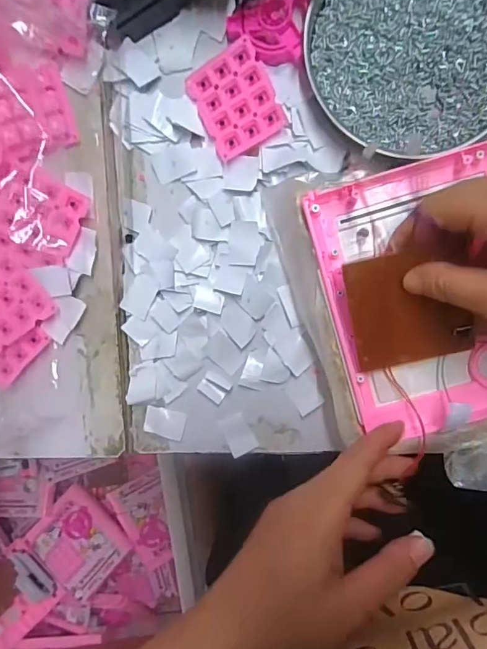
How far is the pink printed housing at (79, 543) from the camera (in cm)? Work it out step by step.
Edges: (54, 504), (116, 567)
Physical size ≈ 15.5 cm
Apparent size = √((116 - 54)² + (567 - 504)²) = 88 px
Focal length ≈ 450 px
Distance from the camera = focal length × physical size / apparent size = 450 × 15.5 / 88 = 79.3 cm
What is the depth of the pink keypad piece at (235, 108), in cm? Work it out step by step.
Edges: (212, 58), (257, 148)
Physical size ≈ 6.6 cm
Apparent size = √((257 - 212)² + (148 - 58)²) = 101 px
Distance from the camera = focal length × physical size / apparent size = 450 × 6.6 / 101 = 29.4 cm
